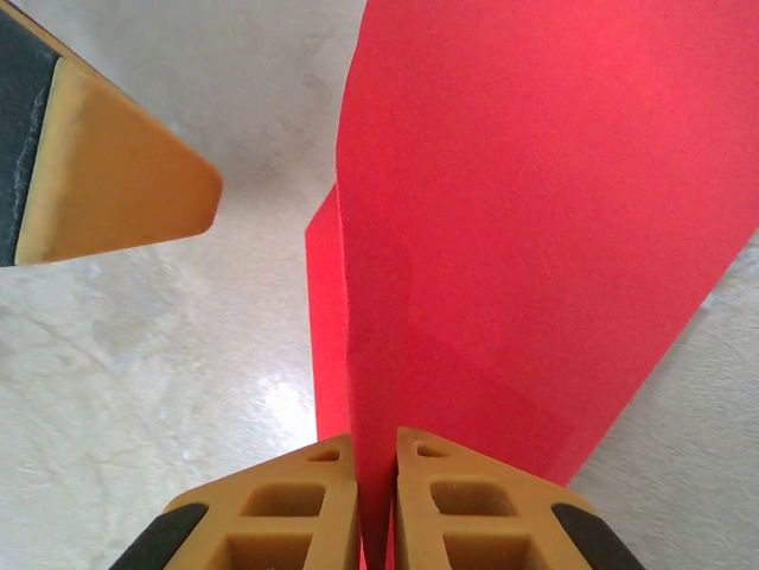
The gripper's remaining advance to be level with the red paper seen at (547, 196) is 0.043 meters.
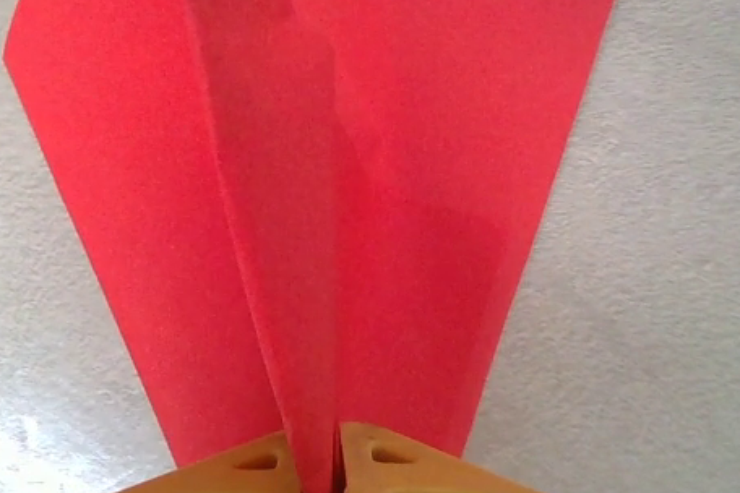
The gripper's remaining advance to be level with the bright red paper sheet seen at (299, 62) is 0.035 meters.
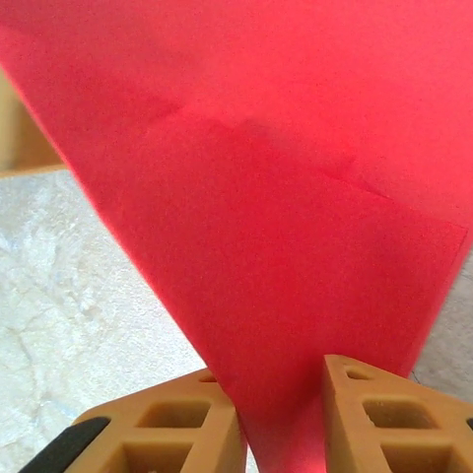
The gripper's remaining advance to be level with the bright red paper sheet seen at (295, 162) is 0.028 meters.
